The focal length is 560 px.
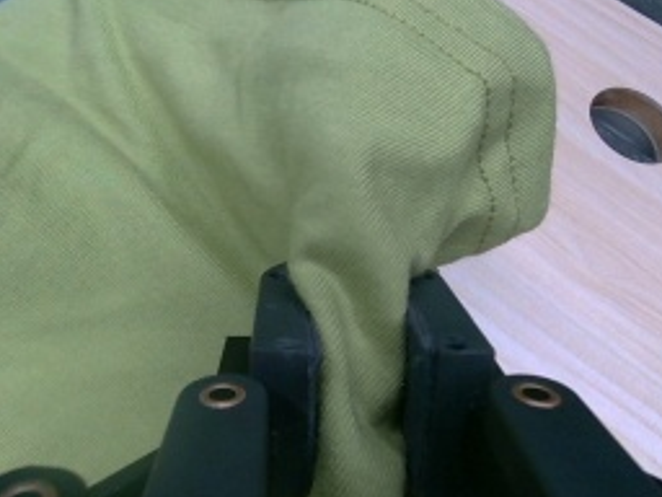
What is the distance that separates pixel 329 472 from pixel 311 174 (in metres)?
0.04

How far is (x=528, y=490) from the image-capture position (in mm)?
58

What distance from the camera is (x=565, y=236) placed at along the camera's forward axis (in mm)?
263

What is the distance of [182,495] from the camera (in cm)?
5.3

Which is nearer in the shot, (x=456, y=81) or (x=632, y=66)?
(x=456, y=81)

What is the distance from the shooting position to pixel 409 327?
8.1 centimetres

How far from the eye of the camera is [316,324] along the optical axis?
8.1 cm

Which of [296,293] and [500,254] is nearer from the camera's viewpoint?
[296,293]

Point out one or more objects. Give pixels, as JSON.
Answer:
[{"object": "cloth", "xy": [71, 218]}]

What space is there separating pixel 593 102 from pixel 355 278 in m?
0.28

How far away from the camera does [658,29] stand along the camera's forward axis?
344mm

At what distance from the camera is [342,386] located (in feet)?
0.25

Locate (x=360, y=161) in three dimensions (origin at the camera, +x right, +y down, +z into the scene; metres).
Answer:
(0.004, -0.013, 0.084)

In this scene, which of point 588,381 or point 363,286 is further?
point 588,381

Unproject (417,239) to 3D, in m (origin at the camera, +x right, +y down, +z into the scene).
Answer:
(0.013, -0.001, 0.088)

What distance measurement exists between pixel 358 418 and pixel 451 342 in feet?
0.05

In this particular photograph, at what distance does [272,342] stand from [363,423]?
0.02m

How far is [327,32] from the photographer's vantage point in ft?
0.31
